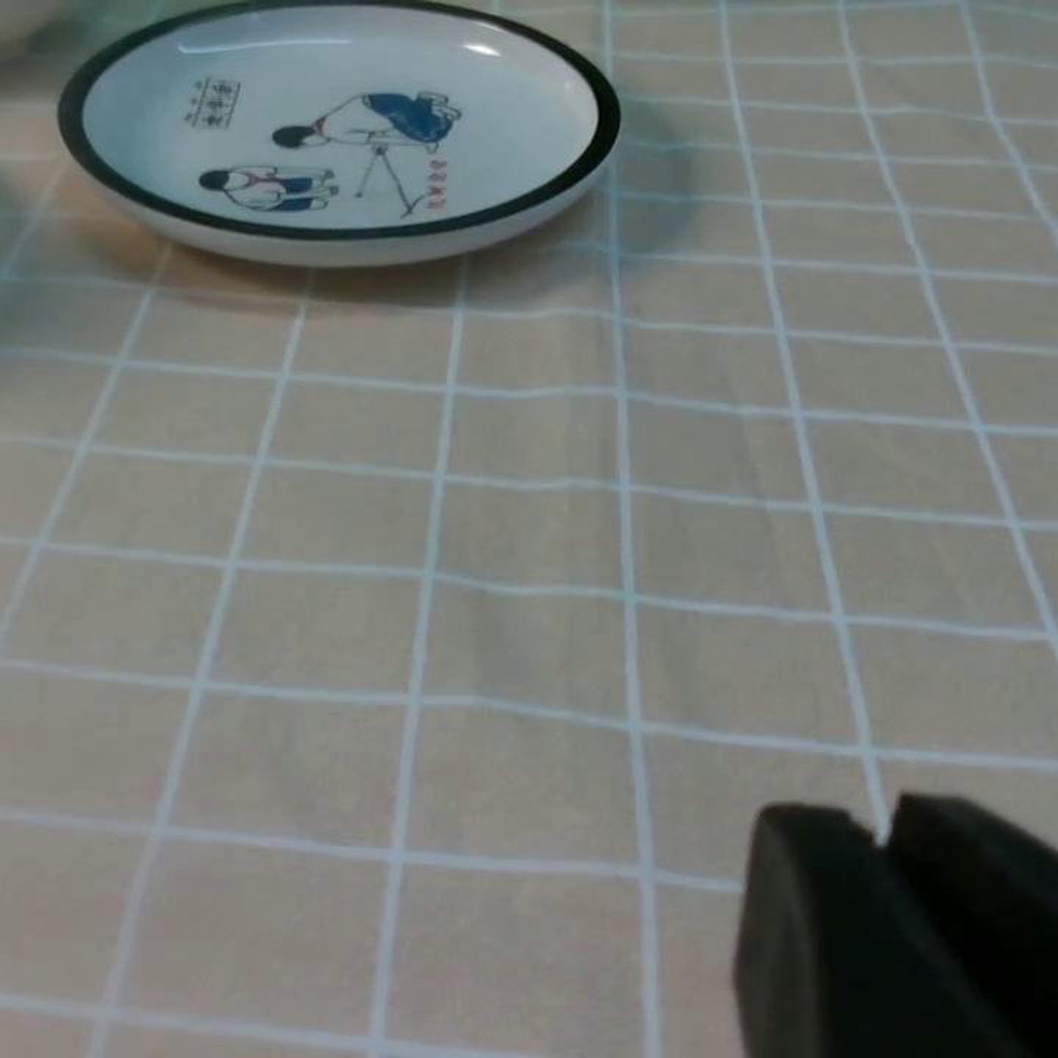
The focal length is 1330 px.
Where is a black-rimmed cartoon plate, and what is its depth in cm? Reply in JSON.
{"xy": [324, 134], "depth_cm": 48.4}
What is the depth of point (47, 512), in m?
0.341
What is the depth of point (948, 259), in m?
0.435
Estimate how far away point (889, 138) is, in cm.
49.6
